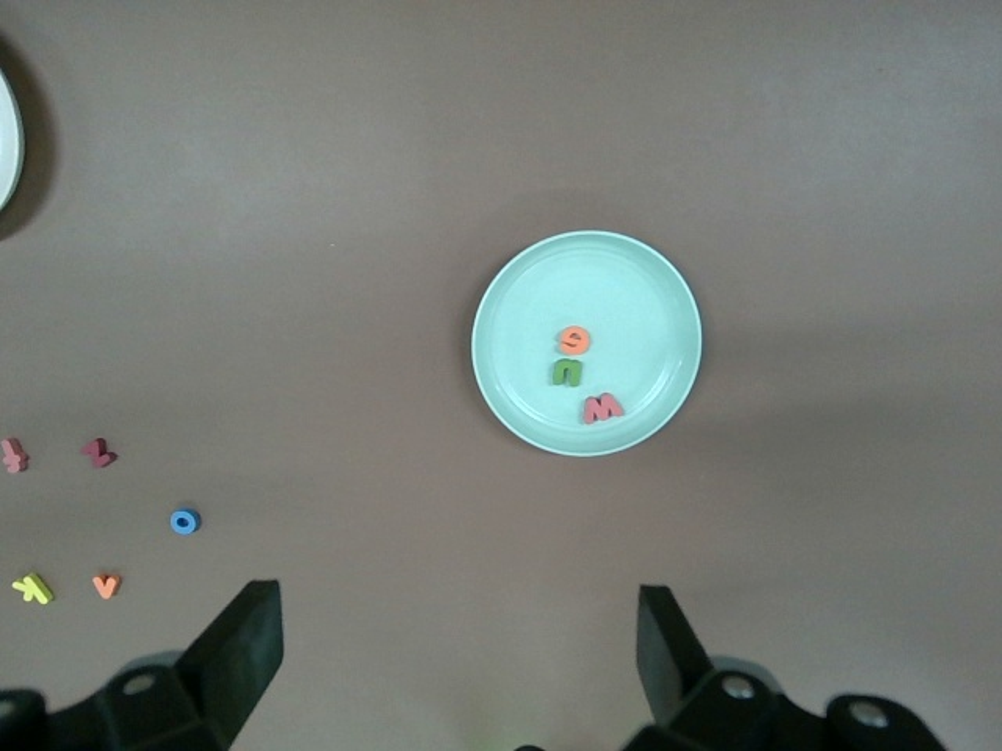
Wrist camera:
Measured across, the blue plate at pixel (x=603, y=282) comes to 19.7 centimeters.
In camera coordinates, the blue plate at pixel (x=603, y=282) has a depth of 52.8 centimeters.
